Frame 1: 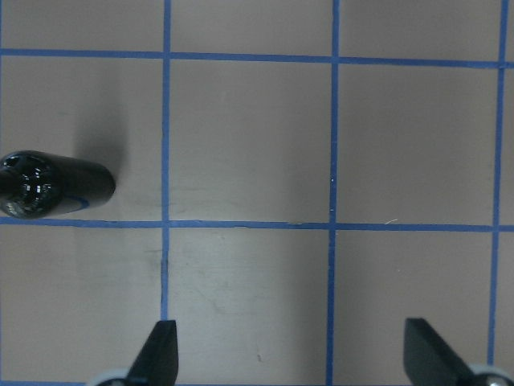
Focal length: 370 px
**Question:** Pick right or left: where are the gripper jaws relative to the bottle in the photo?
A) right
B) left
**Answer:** A

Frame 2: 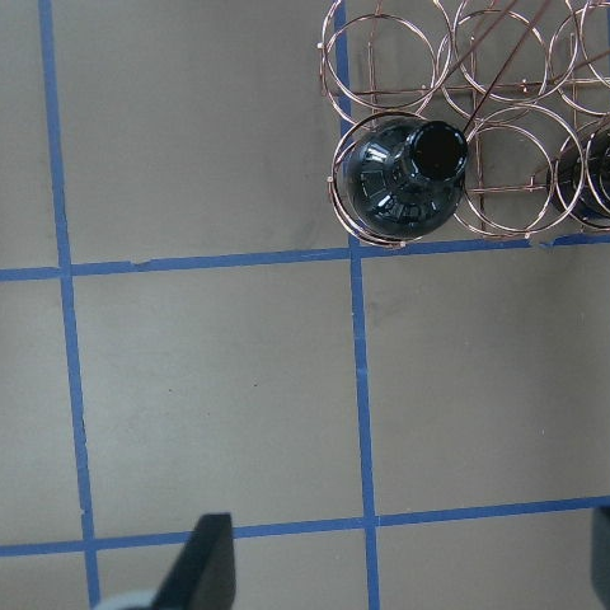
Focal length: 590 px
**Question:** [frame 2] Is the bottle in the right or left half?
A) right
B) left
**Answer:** A

